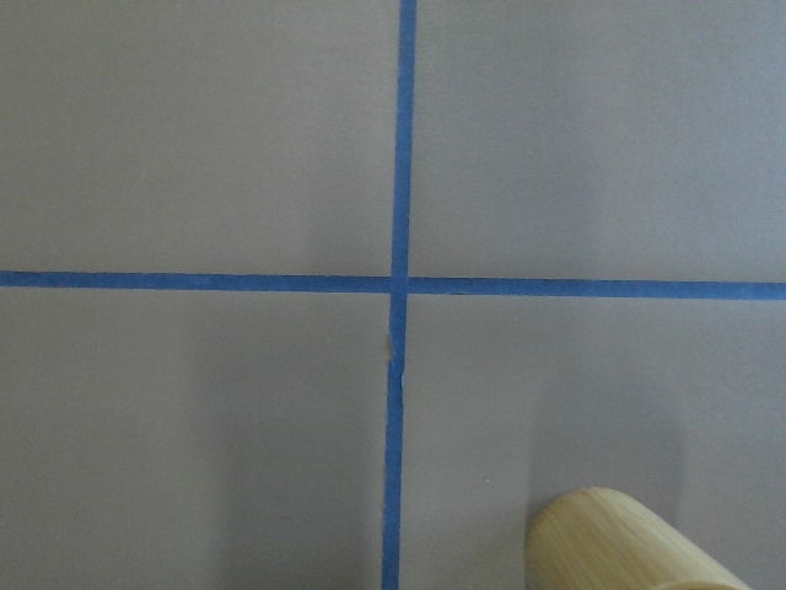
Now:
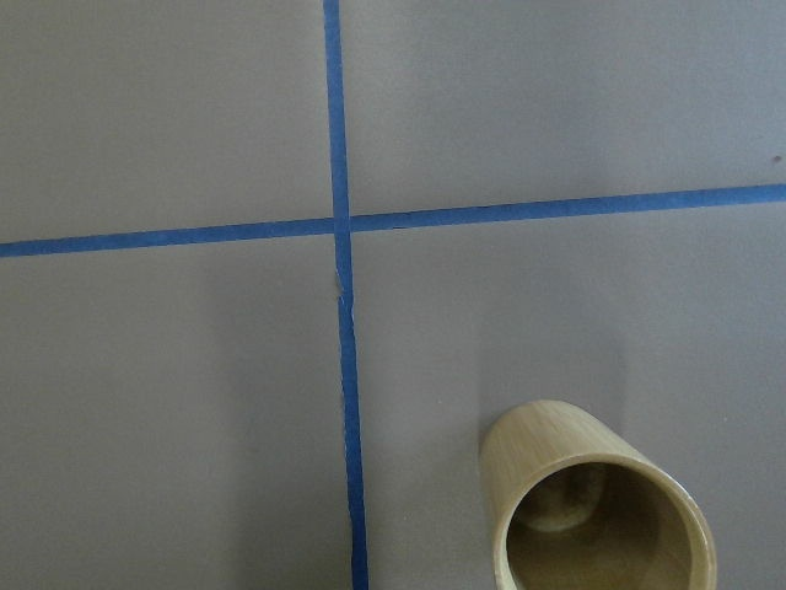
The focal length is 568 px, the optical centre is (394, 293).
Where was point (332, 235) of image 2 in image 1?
[387, 295]
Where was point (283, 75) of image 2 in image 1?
[349, 125]
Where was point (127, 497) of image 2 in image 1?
[140, 558]
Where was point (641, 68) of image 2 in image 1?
[717, 154]
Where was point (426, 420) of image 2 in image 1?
[473, 500]
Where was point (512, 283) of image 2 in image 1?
[573, 362]
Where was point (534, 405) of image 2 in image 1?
[591, 493]
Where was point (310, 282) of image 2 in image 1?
[360, 342]
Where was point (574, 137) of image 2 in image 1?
[645, 217]
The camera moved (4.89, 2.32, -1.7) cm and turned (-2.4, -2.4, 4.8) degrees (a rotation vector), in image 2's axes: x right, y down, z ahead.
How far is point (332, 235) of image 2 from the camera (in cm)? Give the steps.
Match in image 1: (387, 295)
Lens distortion: small
Corrected for the turn = (387, 295) rotated by (2.4, 2.4, -4.8) degrees = (410, 271)
Shift in x = 410 - 332 = 78 px
Pixels from centre = 410 - 394 = 16 px
Depth = (focal length * move right - pixels from centre * move ahead) / shift = (568 * 4.89 - 16 * (-1.7)) / 78 = (2777.52 - (-27.2)) / 78 = 2804.72 / 78 = 36.0 cm
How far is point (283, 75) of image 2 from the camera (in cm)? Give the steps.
Match in image 1: (349, 125)
Lens distortion: small
Corrected for the turn = (349, 125) rotated by (2.4, 2.4, -4.8) degrees = (357, 103)
Shift in x = 357 - 283 = 74 px
Pixels from centre = 357 - 394 = -37 px
Depth = (focal length * move right - pixels from centre * move ahead) / shift = (568 * 4.89 - (-37) * (-1.7)) / 74 = (2777.52 - 62.9) / 74 = 2714.62 / 74 = 36.7 cm
